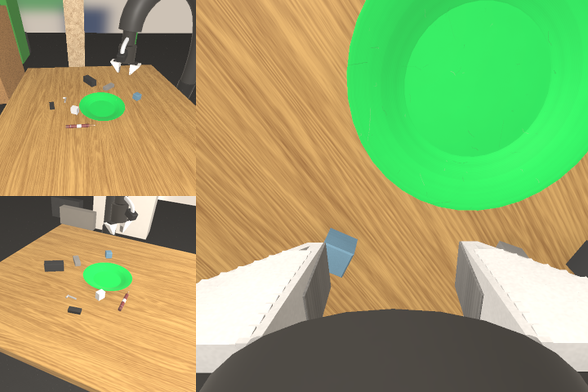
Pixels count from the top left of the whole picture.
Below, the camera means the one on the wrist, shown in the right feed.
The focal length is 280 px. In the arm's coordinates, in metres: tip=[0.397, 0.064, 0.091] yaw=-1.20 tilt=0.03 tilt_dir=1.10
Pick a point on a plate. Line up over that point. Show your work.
Plate: pixel (483, 92)
Going straight down, the gripper lands at: (394, 152)
Gap right in the image ≈ 0.072 m
Gap up in the image ≈ 0.045 m
Image right, in the arm's axes = (cos(yaw), sin(yaw)) = (cos(-1.20), sin(-1.20)) = (0.362, -0.932)
Image up, in the arm's axes = (-sin(yaw), cos(yaw)) = (0.932, 0.362)
Move = gap right · image right + gap up · image up = 0.072 · (0.362, -0.932) + 0.045 · (0.932, 0.362) = (0.068, -0.051) m
New position = tip + move = (0.397, 0.064) + (0.068, -0.051) = (0.465, 0.013) m
Distance to move = √(0.068² + (-0.051)²) = 0.085 m
Already lined up (within 0.02 m)? 0.085 ≥ 0.02, so no
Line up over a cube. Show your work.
Cube: pixel (339, 251)
Going straight down, the gripper lands at: (394, 152)
Gap right in the image ≈ -0.052 m
Gap up in the image ≈ -0.089 m
Image right, in the arm's axes = (cos(yaw), sin(yaw)) = (cos(-1.20), sin(-1.20)) = (0.362, -0.932)
Image up, in the arm's axes = (-sin(yaw), cos(yaw)) = (0.932, 0.362)
Move = gap right · image right + gap up · image up = -0.052 · (0.362, -0.932) + (-0.089) · (0.932, 0.362) = (-0.102, 0.016) m
New position = tip + move = (0.397, 0.064) + (-0.102, 0.016) = (0.295, 0.080) m
Distance to move = √((-0.102)² + 0.016²) = 0.103 m
Already lined up (within 0.02 m)? 0.103 ≥ 0.02, so no
